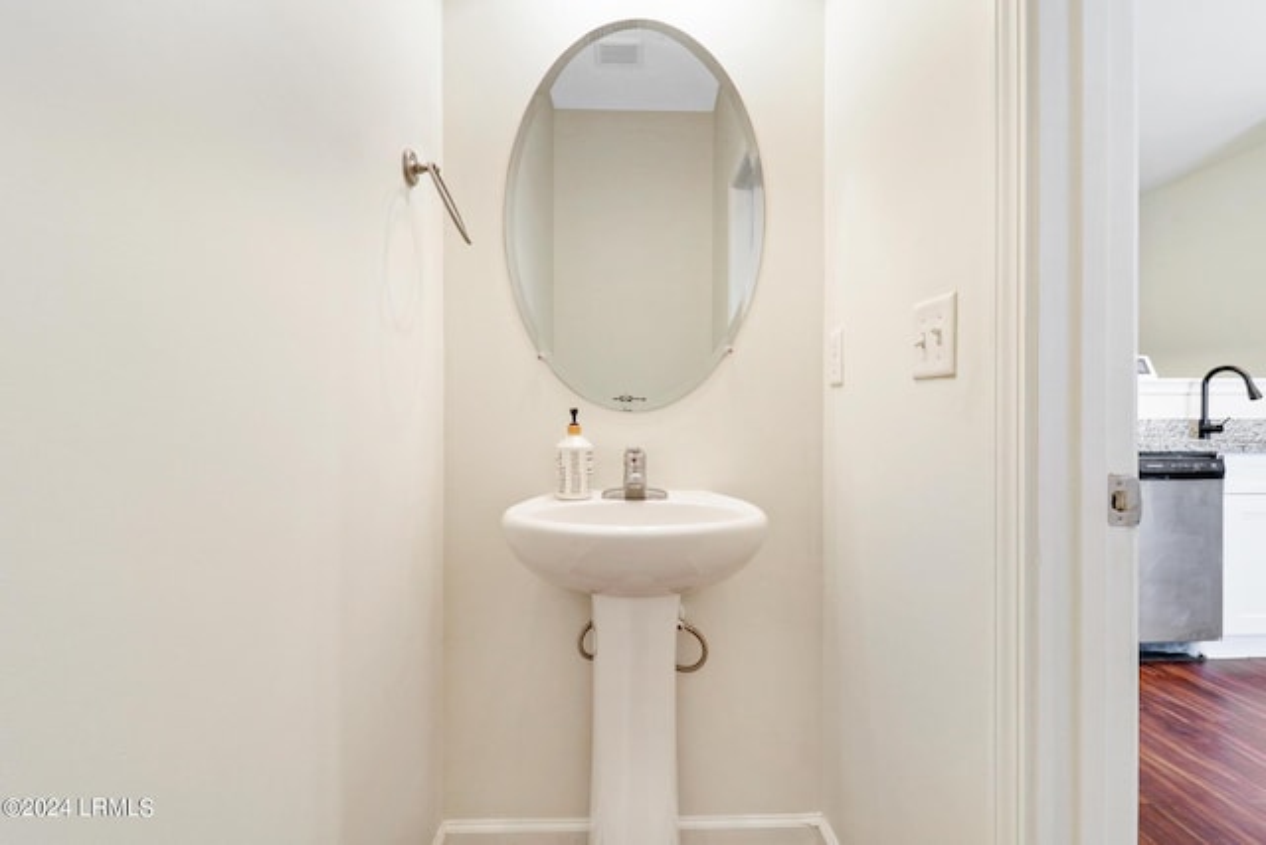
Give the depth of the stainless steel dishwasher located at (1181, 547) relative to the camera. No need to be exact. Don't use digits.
two hundred sixty centimetres
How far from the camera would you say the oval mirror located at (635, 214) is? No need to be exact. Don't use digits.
one hundred seventy centimetres
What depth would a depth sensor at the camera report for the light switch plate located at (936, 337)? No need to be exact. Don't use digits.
one hundred twelve centimetres
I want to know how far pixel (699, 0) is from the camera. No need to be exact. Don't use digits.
one hundred sixty-five centimetres
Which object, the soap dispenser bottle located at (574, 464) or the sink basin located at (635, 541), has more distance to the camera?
the soap dispenser bottle
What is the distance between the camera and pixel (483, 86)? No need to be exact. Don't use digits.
one hundred sixty-four centimetres
